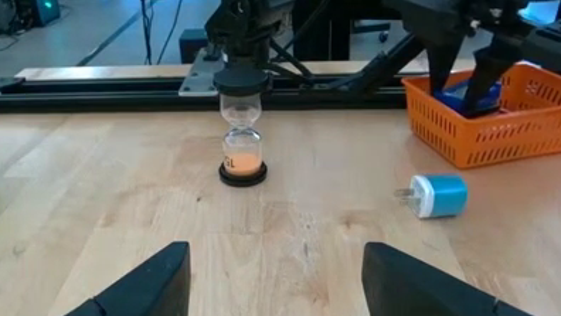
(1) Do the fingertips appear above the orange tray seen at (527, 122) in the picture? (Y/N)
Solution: N.
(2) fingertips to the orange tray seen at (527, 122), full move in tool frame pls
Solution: 24.5 centimeters to the right; 3.4 centimeters down; 29.3 centimeters forward.
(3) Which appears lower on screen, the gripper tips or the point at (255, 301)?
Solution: The point at (255, 301).
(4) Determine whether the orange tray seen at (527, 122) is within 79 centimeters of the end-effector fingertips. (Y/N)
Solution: Y.
